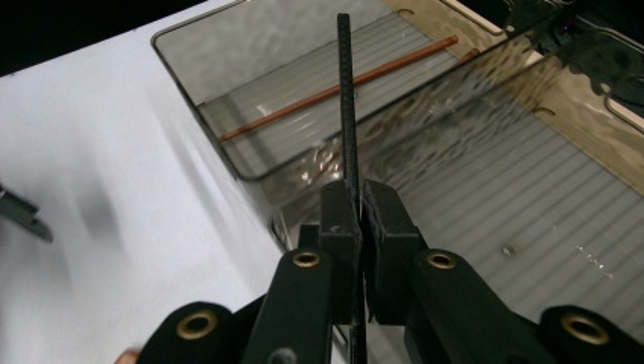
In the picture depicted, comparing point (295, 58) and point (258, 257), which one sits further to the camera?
point (295, 58)

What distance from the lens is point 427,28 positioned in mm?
341

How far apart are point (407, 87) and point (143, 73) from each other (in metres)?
0.264

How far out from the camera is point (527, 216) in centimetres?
23.4

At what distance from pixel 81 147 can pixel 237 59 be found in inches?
6.25

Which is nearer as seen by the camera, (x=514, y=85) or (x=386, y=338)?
(x=386, y=338)

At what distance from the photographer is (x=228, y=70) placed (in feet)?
0.978

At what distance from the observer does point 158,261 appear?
0.233 metres

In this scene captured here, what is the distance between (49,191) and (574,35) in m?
0.410

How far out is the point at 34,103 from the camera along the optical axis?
1.055 feet

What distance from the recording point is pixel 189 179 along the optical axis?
267 millimetres

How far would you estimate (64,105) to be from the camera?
1.046ft

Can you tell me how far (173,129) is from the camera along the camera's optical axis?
295 millimetres

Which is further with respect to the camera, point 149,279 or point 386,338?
point 149,279

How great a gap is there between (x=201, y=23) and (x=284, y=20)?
2.94 inches

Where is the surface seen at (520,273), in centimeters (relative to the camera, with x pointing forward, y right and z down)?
(21.4, 12.9, 6.0)

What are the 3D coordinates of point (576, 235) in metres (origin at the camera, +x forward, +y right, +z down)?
(0.225, 0.175, 0.037)
